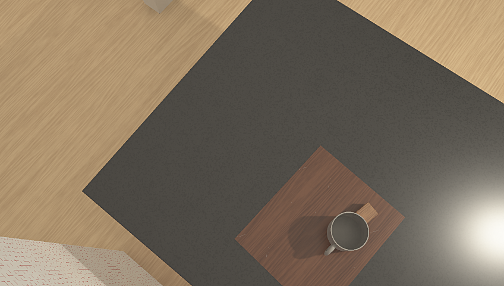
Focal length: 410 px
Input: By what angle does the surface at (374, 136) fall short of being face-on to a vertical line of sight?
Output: 0°.
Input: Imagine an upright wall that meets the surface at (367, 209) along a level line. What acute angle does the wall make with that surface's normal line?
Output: 0°.
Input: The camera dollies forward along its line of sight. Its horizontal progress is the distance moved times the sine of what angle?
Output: 17°.
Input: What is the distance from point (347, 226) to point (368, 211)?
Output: 7 cm.
